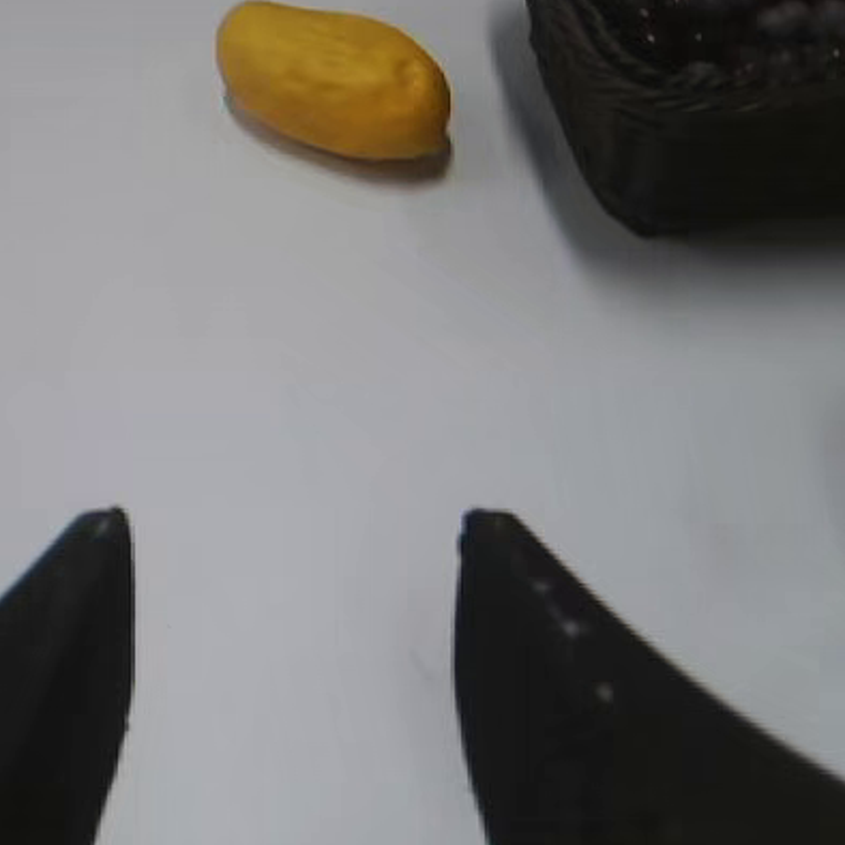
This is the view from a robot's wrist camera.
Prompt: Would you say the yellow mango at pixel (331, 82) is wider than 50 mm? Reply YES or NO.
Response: YES

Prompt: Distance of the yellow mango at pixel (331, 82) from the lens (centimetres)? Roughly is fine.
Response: approximately 46 cm

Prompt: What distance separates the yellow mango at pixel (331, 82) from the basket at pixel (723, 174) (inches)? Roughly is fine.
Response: approximately 6 in

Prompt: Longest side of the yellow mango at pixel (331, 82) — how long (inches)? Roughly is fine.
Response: approximately 4 in

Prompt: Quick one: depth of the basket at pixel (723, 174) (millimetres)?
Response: approximately 413 mm

